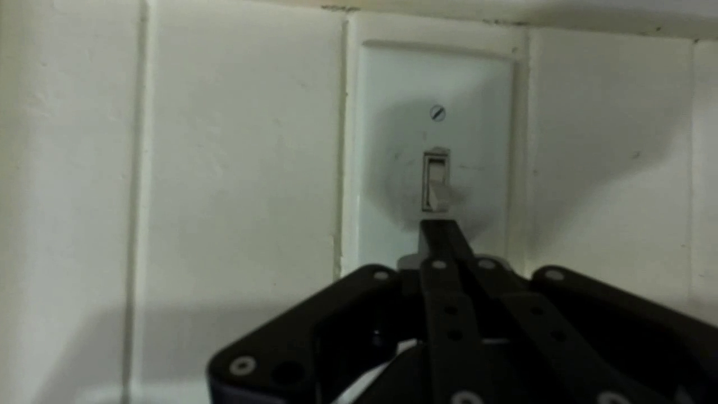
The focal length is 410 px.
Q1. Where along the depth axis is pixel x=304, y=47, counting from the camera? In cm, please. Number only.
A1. 17.5

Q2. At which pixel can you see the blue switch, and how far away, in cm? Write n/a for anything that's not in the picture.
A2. n/a

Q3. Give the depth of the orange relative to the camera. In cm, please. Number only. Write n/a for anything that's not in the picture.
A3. n/a

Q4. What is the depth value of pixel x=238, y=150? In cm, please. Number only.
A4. 17.1

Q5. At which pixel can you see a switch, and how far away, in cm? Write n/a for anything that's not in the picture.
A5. x=438, y=190, 17.7 centimeters

